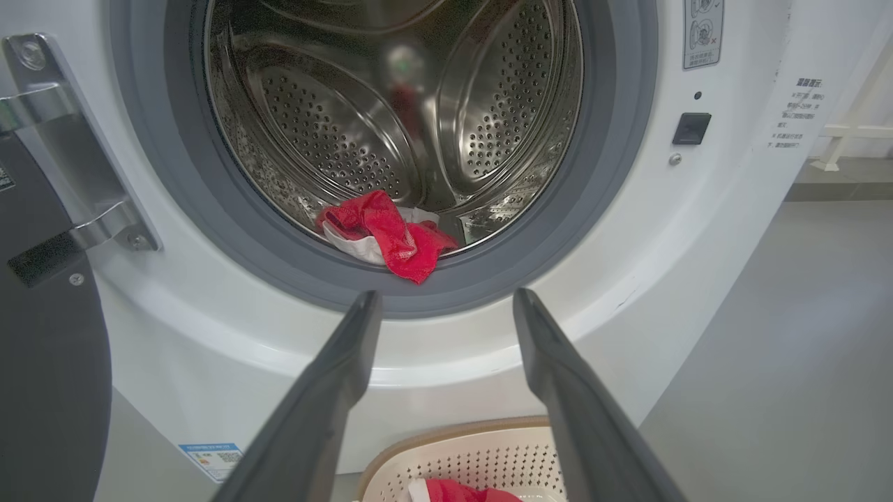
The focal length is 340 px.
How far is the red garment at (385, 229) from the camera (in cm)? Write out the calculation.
True size ≈ 12.1 cm
Edge pixels: (343, 203), (436, 261)
Size in the image = √((436 − 343)² + (261 − 203)²) = 110 px
Distance = focal length × true size / size in the image = 340 × 12.1 / 110 = 37.4 cm
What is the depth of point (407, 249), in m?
0.348
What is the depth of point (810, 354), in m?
0.662
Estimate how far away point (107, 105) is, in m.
0.196
